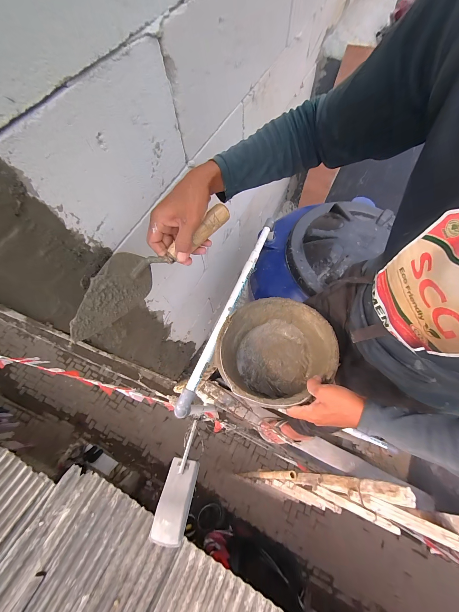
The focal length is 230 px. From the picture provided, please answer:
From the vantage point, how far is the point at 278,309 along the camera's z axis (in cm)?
57.2

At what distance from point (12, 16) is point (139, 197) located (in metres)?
0.22

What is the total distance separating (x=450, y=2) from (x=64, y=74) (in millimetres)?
356

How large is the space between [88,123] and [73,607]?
2.54 metres

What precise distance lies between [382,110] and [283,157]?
0.435 ft

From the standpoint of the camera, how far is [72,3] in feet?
0.77

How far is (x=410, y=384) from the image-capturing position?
1.429ft

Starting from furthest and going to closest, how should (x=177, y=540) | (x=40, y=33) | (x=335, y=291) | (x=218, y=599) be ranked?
(x=218, y=599)
(x=177, y=540)
(x=335, y=291)
(x=40, y=33)

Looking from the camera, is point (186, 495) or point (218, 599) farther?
point (218, 599)

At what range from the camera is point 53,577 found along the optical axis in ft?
4.83

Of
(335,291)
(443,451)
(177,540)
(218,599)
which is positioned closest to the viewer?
(443,451)

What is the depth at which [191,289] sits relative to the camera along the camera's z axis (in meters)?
0.84

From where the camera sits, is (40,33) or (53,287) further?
(53,287)

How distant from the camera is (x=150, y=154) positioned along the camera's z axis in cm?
39.8

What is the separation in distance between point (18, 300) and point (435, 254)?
501 mm

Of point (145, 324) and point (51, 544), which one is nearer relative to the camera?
point (145, 324)

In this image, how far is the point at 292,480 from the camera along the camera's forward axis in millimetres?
1574

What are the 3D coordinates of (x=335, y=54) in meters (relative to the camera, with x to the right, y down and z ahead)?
(0.481, -1.140, 1.022)

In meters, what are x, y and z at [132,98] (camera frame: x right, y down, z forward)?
(-0.139, -0.296, 0.322)

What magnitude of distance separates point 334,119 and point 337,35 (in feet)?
4.06

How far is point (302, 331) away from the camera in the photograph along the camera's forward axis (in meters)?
0.56

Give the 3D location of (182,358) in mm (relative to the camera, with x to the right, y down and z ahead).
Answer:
(-214, 238, 1032)

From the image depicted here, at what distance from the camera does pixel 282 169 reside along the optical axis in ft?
1.25
